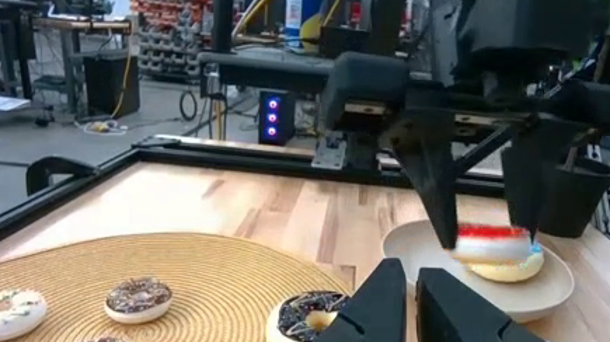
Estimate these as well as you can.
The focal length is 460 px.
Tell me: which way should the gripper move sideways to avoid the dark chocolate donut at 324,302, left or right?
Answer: Right
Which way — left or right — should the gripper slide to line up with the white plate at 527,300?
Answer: Right
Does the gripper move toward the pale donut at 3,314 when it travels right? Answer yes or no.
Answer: No
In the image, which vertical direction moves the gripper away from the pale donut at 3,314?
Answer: Up
